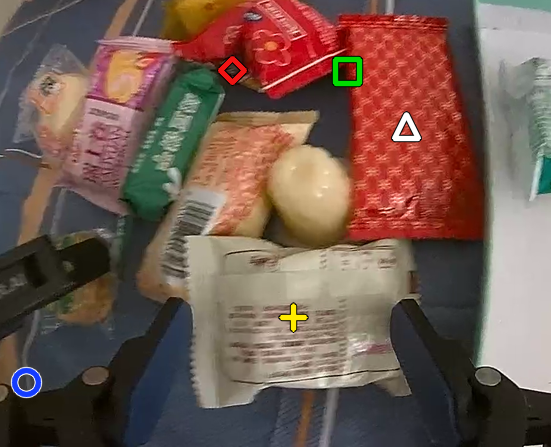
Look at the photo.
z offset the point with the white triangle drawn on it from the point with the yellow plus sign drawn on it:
32 millimeters
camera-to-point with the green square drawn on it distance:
178 millimeters
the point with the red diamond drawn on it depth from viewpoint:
176 millimeters
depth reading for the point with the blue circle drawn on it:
194 millimeters
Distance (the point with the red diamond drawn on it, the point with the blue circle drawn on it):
244 millimeters
